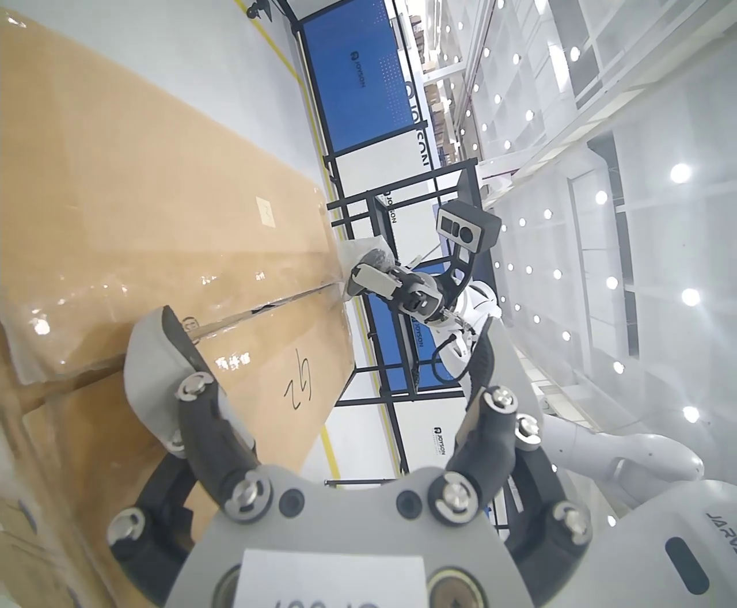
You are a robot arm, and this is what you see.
A string stretched from the point at x=376, y=219 to the point at x=311, y=73 would measure 9.2 feet.
The distance separating the point at x=307, y=102 and the point at x=471, y=143 is roughly 12.5 feet.
For the point at x=311, y=73 versus the point at x=259, y=108, the deeper object is the point at x=311, y=73.
Measured point to point, the point at x=189, y=30 and the point at x=259, y=108 are 2.0 feet apart.
The point at x=189, y=30 is at a depth of 4.1 feet.
The depth of the point at x=376, y=219 is 3.2 feet.
The camera is separated from the point at x=452, y=231 by 1.0 feet.
The scene depth at the point at x=471, y=143 is 17.0 feet.
